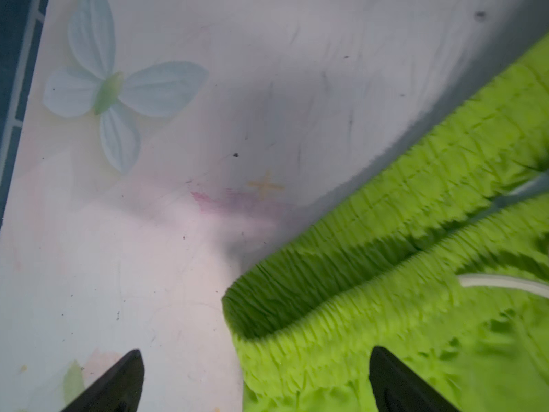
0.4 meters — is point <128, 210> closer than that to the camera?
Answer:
yep
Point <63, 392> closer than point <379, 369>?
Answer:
nope
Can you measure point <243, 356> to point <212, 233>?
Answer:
0.07 meters
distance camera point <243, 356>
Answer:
0.12 meters
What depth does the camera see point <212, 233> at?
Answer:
0.15 meters
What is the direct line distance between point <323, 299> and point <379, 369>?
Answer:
0.06 meters
